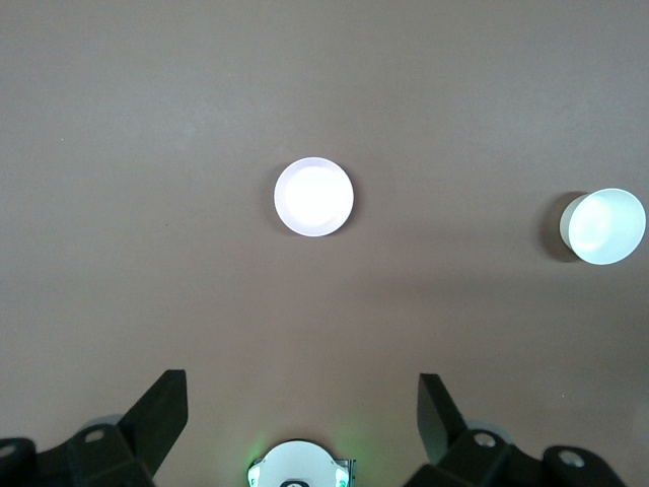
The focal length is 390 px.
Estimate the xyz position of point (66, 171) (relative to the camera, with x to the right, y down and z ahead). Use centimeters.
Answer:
(-42.6, -12.4, 63.6)

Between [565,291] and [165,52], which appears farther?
[565,291]

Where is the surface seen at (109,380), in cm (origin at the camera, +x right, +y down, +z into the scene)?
(-39.8, 24.2, 70.9)

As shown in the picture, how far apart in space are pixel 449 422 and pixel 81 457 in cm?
10.0

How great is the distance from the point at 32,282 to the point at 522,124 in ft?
2.818

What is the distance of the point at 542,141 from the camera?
62.4 centimetres

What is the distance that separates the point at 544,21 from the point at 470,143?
8.08 inches

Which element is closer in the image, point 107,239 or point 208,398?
point 107,239

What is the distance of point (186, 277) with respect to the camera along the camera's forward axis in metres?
0.670

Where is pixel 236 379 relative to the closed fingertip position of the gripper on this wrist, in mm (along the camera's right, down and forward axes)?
(-154, 176, 544)

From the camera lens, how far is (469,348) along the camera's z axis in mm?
693

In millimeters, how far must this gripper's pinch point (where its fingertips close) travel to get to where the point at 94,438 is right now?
80

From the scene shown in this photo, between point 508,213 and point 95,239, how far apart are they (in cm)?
69.1

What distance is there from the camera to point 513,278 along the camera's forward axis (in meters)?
0.667

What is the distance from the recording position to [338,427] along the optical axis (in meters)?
0.727

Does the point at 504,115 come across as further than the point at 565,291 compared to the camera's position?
No

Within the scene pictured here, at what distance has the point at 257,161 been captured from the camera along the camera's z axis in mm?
633

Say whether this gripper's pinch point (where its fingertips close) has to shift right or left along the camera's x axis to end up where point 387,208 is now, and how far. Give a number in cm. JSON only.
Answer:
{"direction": "right", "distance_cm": 10.9}

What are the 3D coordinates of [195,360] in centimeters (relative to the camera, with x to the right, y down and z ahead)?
(-23.7, 20.2, 70.1)

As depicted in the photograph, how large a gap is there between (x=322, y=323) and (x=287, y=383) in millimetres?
132

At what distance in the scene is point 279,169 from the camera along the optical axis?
63.5 centimetres

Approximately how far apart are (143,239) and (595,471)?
680mm

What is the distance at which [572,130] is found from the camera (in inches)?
24.41

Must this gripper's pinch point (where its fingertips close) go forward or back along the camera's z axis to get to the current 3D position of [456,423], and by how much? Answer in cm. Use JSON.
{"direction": "back", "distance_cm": 4.8}

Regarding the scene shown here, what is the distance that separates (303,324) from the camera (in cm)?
68.6
